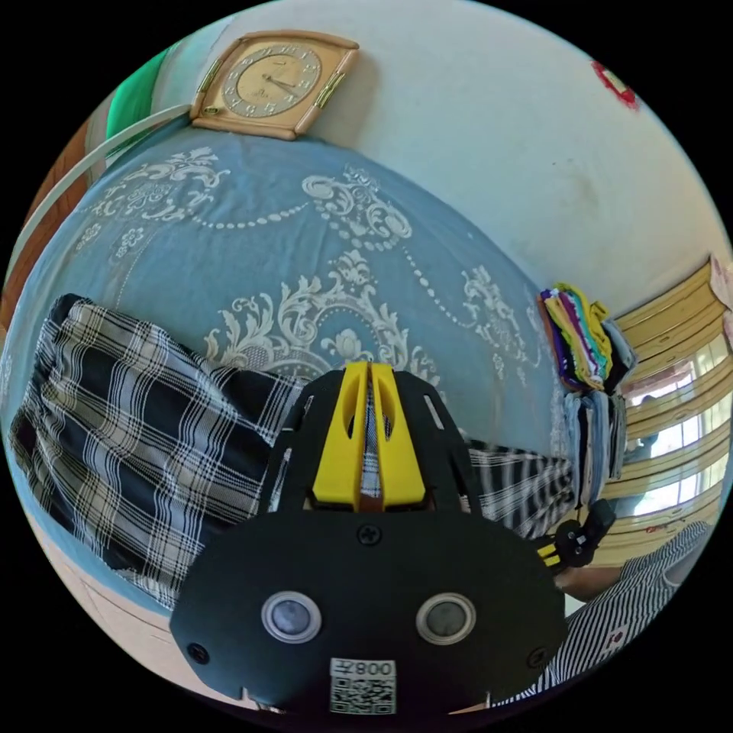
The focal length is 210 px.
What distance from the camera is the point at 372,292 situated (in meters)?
0.301

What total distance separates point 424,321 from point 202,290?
0.312 metres

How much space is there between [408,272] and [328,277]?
0.523 feet

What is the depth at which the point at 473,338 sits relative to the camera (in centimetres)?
39.2

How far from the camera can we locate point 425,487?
64mm

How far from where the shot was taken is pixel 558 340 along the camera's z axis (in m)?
0.651

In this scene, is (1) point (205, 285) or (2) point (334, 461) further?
(1) point (205, 285)

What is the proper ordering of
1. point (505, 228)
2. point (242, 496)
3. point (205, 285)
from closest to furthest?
point (242, 496) → point (205, 285) → point (505, 228)

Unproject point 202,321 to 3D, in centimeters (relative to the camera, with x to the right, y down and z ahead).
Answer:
(-17.5, -5.3, 18.0)

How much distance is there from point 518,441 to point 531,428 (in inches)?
3.27

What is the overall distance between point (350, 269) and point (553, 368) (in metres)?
0.792

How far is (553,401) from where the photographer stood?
1.783 feet

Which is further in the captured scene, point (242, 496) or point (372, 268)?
point (372, 268)

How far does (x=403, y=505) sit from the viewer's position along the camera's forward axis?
62 mm

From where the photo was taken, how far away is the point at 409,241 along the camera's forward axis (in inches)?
15.47

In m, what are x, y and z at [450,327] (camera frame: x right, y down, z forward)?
(0.142, -0.082, 0.364)

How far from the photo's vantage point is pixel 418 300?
0.344 meters

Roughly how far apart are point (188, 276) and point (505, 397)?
557 mm

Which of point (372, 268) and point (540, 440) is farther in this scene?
point (540, 440)

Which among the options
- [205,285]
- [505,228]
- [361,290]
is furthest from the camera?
[505,228]

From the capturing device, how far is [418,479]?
6.6 centimetres

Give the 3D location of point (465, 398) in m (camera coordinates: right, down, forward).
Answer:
(0.155, 0.041, 0.329)

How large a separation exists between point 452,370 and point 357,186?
0.454 meters
